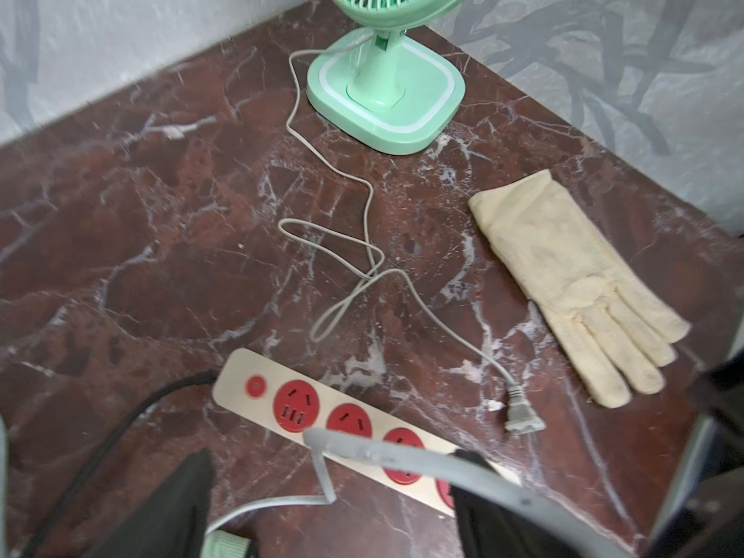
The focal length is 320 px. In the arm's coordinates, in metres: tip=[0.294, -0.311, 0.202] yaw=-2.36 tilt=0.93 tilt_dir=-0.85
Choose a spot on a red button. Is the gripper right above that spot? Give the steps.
Red button: pixel (257, 382)
Spot straight below the gripper: (311, 460)
Gap right in the picture ≈ -0.046 m
Gap up in the picture ≈ 0.053 m
Picture right, in the arm's axes = (cos(yaw), sin(yaw)) = (cos(-2.36), sin(-2.36)) = (-0.710, -0.704)
Picture up, in the arm's axes = (-sin(yaw), cos(yaw)) = (0.704, -0.710)
Move = gap right * picture right + gap up * picture up = -0.046 * (-0.710, -0.704) + 0.053 * (0.704, -0.710) = (0.070, -0.005) m
New position = tip + move = (0.294, -0.311) + (0.070, -0.005) = (0.364, -0.316) m
Length of the move = sqrt(0.070^2 + (-0.005)^2) = 0.070 m
Lined up (within 0.02 m)? 0.070 >= 0.02, so no
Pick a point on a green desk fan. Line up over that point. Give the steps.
Green desk fan: pixel (385, 88)
Spot straight below the gripper: (311, 460)
Gap right in the picture ≈ 0.081 m
Gap up in the picture ≈ 0.388 m
Picture right, in the arm's axes = (cos(yaw), sin(yaw)) = (cos(-2.36), sin(-2.36)) = (-0.710, -0.704)
Picture up, in the arm's axes = (-sin(yaw), cos(yaw)) = (0.704, -0.710)
Move = gap right * picture right + gap up * picture up = 0.081 * (-0.710, -0.704) + 0.388 * (0.704, -0.710) = (0.216, -0.333) m
New position = tip + move = (0.294, -0.311) + (0.216, -0.333) = (0.510, -0.644) m
Length of the move = sqrt(0.216^2 + (-0.333)^2) = 0.397 m
Lined up before moving (within 0.02 m)? 0.397 >= 0.02, so no
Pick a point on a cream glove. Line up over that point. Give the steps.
Cream glove: pixel (612, 324)
Spot straight below the gripper: (311, 460)
Gap right in the picture ≈ 0.305 m
Gap up in the picture ≈ 0.116 m
Picture right, in the arm's axes = (cos(yaw), sin(yaw)) = (cos(-2.36), sin(-2.36)) = (-0.710, -0.704)
Picture up, in the arm's axes = (-sin(yaw), cos(yaw)) = (0.704, -0.710)
Move = gap right * picture right + gap up * picture up = 0.305 * (-0.710, -0.704) + 0.116 * (0.704, -0.710) = (-0.135, -0.297) m
New position = tip + move = (0.294, -0.311) + (-0.135, -0.297) = (0.159, -0.608) m
Length of the move = sqrt((-0.135)^2 + (-0.297)^2) = 0.326 m
Lined up before moving (within 0.02 m)? 0.326 >= 0.02, so no
